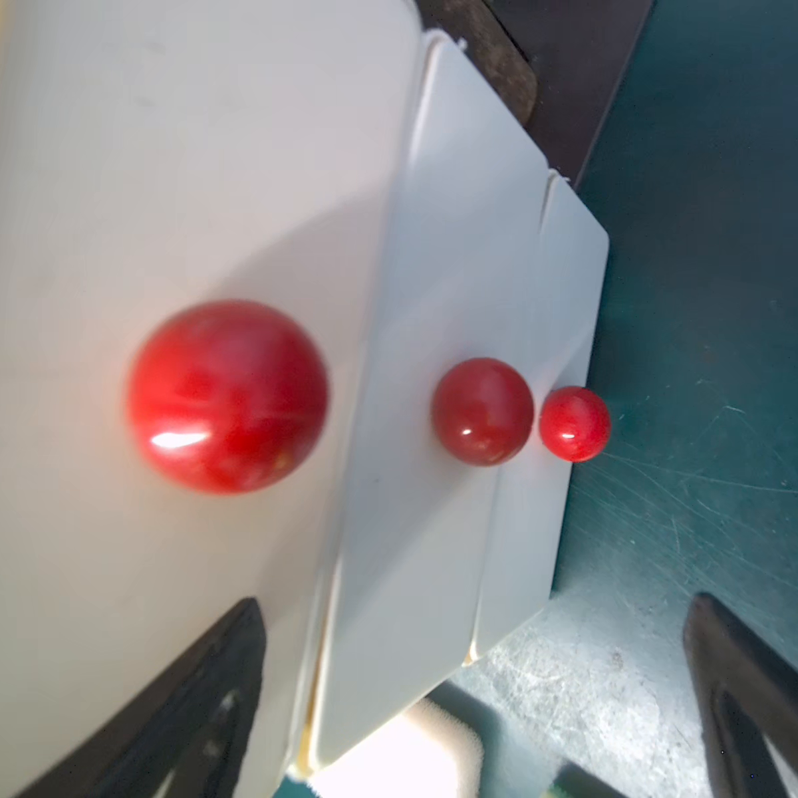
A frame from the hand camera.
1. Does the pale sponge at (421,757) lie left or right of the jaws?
Left
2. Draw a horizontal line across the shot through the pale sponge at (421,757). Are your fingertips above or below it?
Above
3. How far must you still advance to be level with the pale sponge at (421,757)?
2.6 inches
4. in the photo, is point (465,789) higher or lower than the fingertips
Lower
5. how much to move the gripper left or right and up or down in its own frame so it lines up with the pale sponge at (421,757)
0.9 inches left; 7.2 inches down
